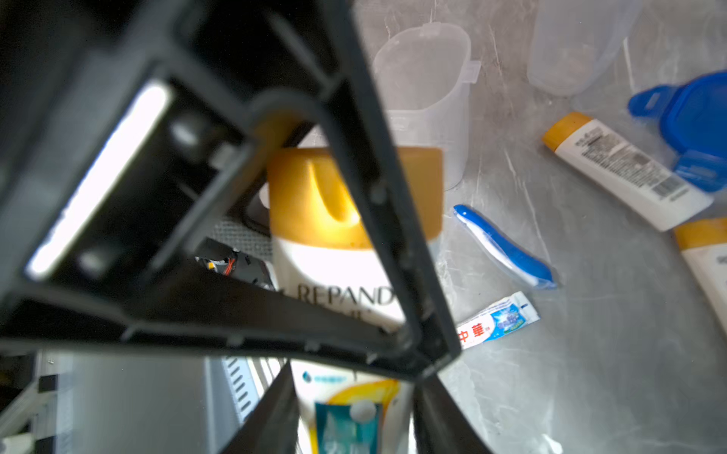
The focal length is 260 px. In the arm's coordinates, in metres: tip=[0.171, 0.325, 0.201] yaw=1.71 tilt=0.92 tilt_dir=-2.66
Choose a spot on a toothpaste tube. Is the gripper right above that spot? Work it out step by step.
Toothpaste tube: pixel (508, 314)
Spot straight below the gripper: (357, 366)
Error right in the picture ~ 0.072 m
Error up in the picture ~ 0.026 m
Picture right, in the arm's axes = (cos(yaw), sin(yaw)) = (cos(1.71), sin(1.71)) = (-0.139, 0.990)
Picture up, in the arm's axes = (-sin(yaw), cos(yaw)) = (-0.990, -0.139)
Move = error right * picture right + error up * picture up = 0.072 * (-0.139, 0.990) + 0.026 * (-0.990, -0.139) = (-0.036, 0.068) m
New position = tip + move = (0.171, 0.325) + (-0.036, 0.068) = (0.135, 0.393) m
Length of the move = sqrt((-0.036)**2 + 0.068**2) = 0.077 m
Lined up (within 0.02 m)? 0.077 >= 0.02, so no
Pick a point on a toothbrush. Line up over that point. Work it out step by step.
Toothbrush: pixel (526, 267)
Spot straight below the gripper: (357, 366)
Error right in the picture ~ 0.093 m
Error up in the picture ~ 0.064 m
Picture right, in the arm's axes = (cos(yaw), sin(yaw)) = (cos(1.71), sin(1.71)) = (-0.139, 0.990)
Picture up, in the arm's axes = (-sin(yaw), cos(yaw)) = (-0.990, -0.139)
Move = error right * picture right + error up * picture up = 0.093 * (-0.139, 0.990) + 0.064 * (-0.990, -0.139) = (-0.076, 0.083) m
New position = tip + move = (0.171, 0.325) + (-0.076, 0.083) = (0.095, 0.408) m
Length of the move = sqrt((-0.076)**2 + 0.083**2) = 0.113 m
Lined up before the move (within 0.02 m)? 0.113 >= 0.02, so no
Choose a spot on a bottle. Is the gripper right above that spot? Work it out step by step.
Bottle: pixel (624, 163)
Spot straight below the gripper: (357, 366)
Error right in the picture ~ 0.178 m
Error up in the picture ~ 0.138 m
Picture right, in the arm's axes = (cos(yaw), sin(yaw)) = (cos(1.71), sin(1.71)) = (-0.139, 0.990)
Picture up, in the arm's axes = (-sin(yaw), cos(yaw)) = (-0.990, -0.139)
Move = error right * picture right + error up * picture up = 0.178 * (-0.139, 0.990) + 0.138 * (-0.990, -0.139) = (-0.161, 0.157) m
New position = tip + move = (0.171, 0.325) + (-0.161, 0.157) = (0.010, 0.482) m
Length of the move = sqrt((-0.161)**2 + 0.157**2) = 0.225 m
Lined up (within 0.02 m)? 0.225 >= 0.02, so no
